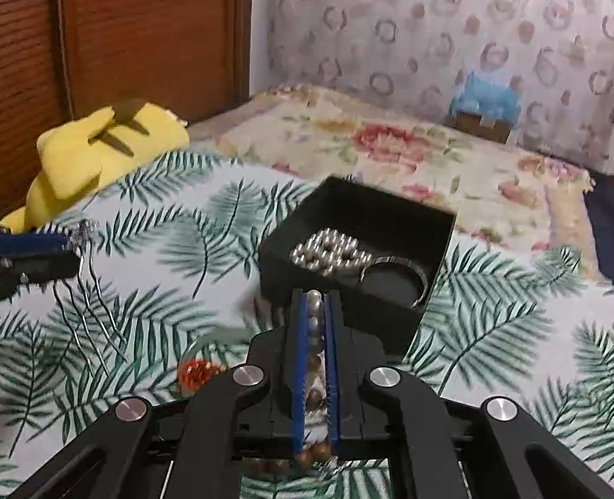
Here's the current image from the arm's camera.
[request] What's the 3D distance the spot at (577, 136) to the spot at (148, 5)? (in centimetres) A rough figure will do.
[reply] 211 centimetres
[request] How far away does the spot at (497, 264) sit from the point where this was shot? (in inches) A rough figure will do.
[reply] 14 inches
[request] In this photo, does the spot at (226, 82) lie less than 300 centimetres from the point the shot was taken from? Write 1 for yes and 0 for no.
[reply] 1
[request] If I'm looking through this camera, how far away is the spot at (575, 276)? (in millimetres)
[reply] 331 millimetres
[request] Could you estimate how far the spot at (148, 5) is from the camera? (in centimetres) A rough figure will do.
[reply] 84 centimetres
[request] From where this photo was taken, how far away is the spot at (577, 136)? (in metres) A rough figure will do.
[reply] 1.61 metres
